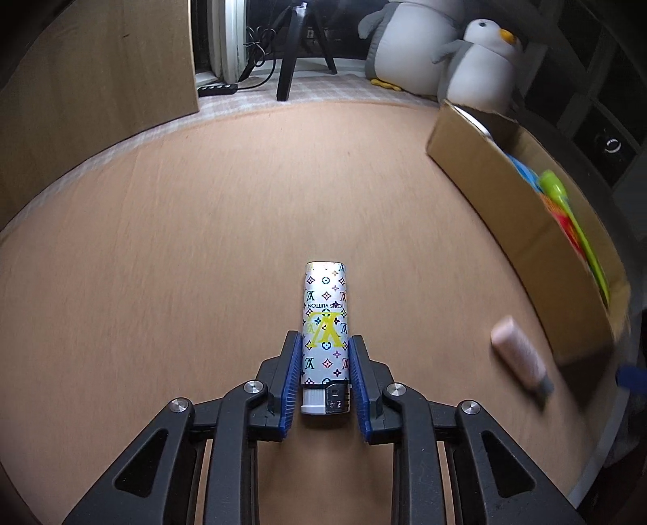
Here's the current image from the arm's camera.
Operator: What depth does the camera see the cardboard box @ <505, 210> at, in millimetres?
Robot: It's roughly 161 millimetres from the lens.
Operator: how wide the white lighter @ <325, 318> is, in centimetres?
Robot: roughly 2.2 centimetres
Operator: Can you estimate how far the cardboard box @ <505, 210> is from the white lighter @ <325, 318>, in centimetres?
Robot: approx 17.0 centimetres
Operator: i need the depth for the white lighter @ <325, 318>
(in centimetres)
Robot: Its depth is about 12.3 centimetres.
